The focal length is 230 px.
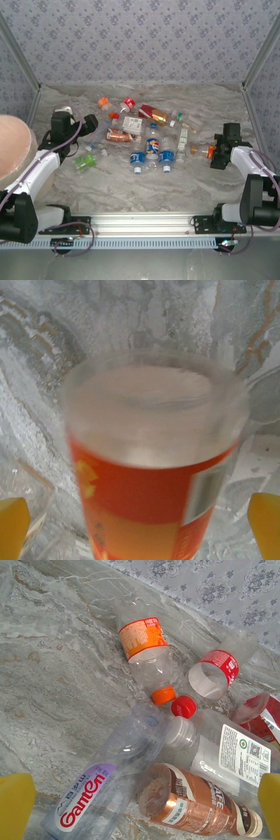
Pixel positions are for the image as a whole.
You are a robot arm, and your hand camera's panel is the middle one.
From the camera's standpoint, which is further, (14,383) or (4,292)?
(14,383)

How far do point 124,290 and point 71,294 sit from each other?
0.093ft

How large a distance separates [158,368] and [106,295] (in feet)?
0.13

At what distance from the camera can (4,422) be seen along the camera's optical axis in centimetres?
18.7

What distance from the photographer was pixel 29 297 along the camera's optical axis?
0.12 meters

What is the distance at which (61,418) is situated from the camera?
15.3 centimetres

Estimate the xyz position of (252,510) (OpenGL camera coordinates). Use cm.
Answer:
(4.5, -3.6, -9.1)

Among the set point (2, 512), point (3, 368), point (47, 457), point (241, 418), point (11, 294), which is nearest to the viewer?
point (2, 512)

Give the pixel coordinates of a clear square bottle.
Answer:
(7, 490)

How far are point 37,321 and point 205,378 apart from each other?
9.7 centimetres

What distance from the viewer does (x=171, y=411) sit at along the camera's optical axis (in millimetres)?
103

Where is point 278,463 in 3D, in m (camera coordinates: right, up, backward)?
(0.063, -0.020, -0.104)

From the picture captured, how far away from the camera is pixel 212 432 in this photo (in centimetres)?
10.3

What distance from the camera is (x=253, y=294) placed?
0.08 metres

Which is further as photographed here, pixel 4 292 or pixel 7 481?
pixel 7 481

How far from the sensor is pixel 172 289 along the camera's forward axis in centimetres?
9.0

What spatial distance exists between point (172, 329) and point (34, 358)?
3.49 inches

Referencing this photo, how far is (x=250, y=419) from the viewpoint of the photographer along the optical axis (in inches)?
3.95
